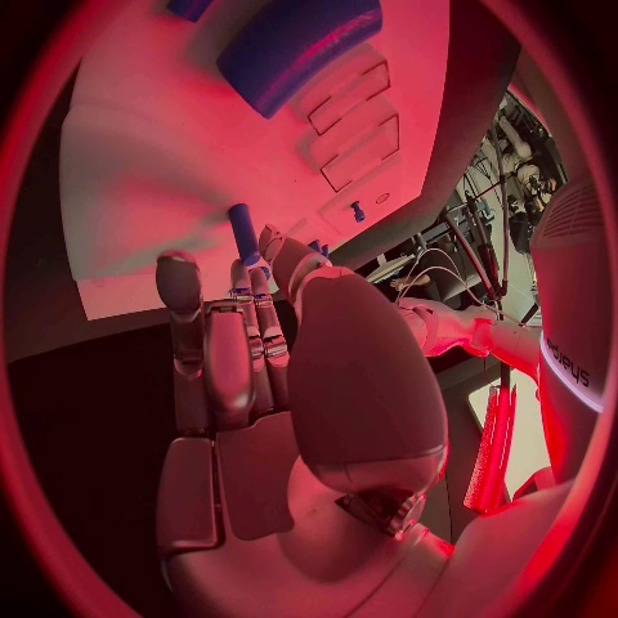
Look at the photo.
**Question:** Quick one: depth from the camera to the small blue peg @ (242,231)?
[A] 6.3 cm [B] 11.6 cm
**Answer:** B

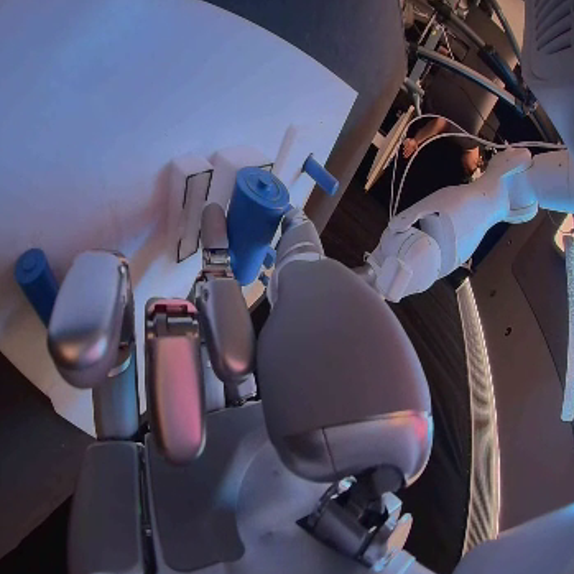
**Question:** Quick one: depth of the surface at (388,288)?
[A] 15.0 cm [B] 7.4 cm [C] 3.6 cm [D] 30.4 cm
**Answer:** D

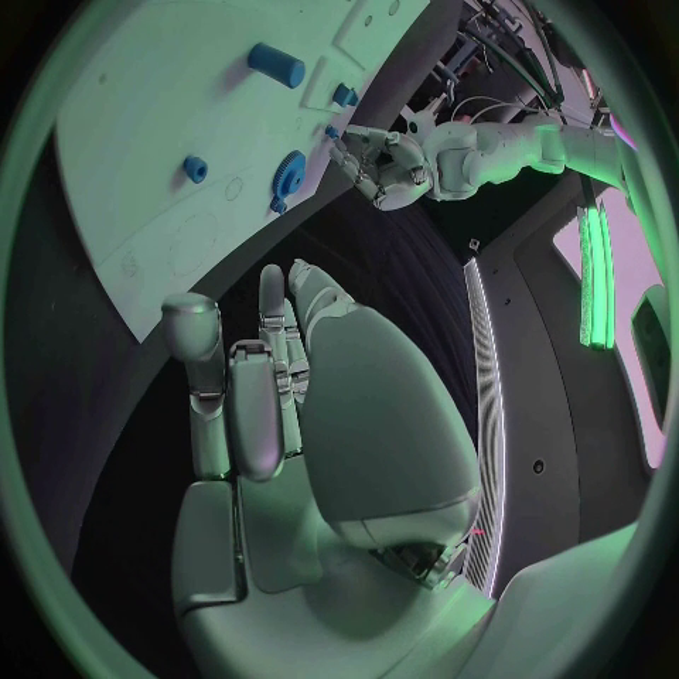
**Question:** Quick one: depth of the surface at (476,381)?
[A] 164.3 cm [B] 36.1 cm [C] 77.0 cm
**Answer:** A

